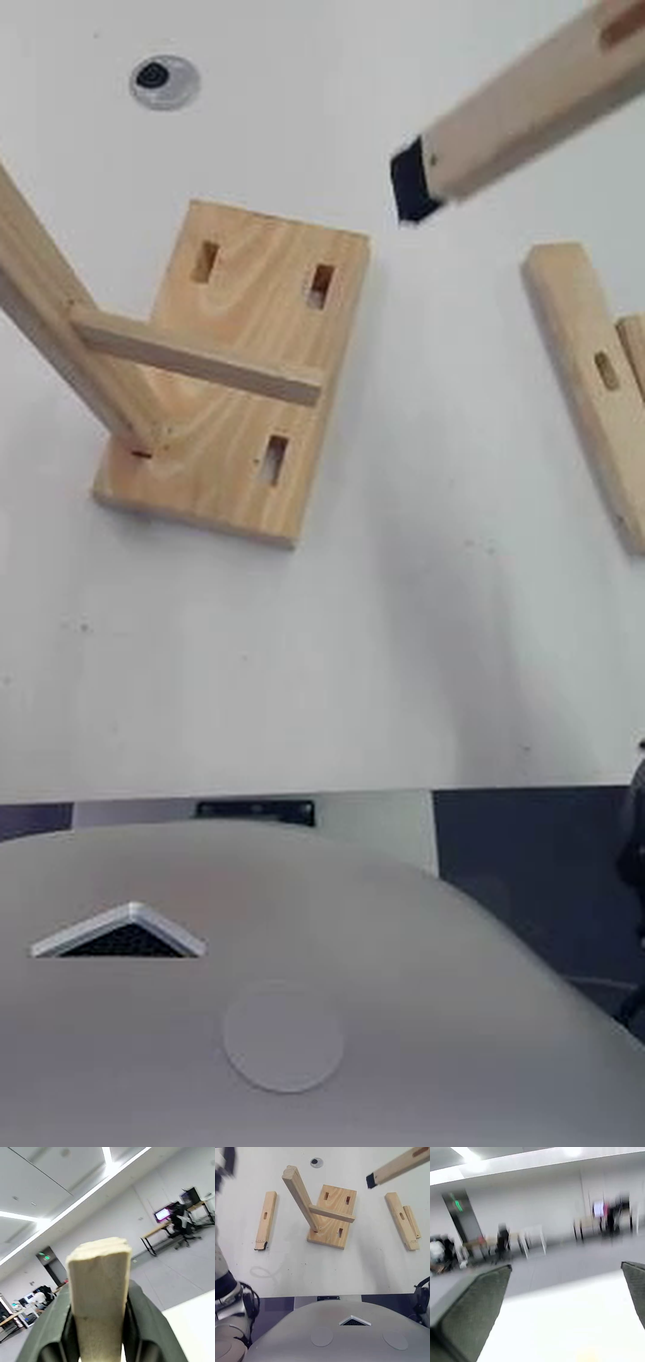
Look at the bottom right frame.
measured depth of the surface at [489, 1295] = 75 mm
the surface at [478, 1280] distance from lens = 69 mm
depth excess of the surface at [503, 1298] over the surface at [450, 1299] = 31 mm
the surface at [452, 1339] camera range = 54 mm
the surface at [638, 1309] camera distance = 71 mm
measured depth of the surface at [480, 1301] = 69 mm
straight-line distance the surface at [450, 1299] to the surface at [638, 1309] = 96 mm
